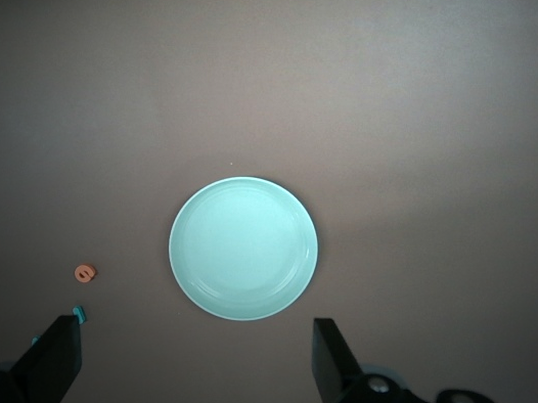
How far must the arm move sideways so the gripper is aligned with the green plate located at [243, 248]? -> 3.9 cm right
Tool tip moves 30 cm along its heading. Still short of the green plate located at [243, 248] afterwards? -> yes
